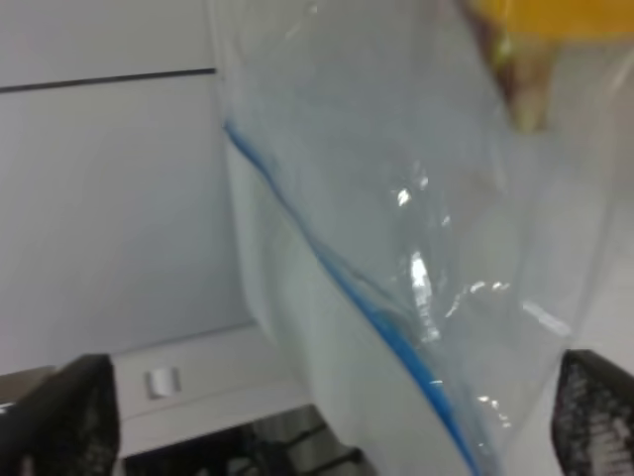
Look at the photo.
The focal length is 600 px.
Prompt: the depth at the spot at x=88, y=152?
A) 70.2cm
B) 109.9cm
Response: A) 70.2cm

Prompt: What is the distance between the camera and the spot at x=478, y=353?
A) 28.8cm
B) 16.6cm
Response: A) 28.8cm

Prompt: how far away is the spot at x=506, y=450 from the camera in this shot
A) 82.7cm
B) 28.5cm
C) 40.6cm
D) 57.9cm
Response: B) 28.5cm

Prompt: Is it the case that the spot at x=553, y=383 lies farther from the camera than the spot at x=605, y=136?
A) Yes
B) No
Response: A) Yes

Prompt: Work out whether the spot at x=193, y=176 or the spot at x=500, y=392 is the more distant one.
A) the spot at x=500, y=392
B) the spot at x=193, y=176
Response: B) the spot at x=193, y=176

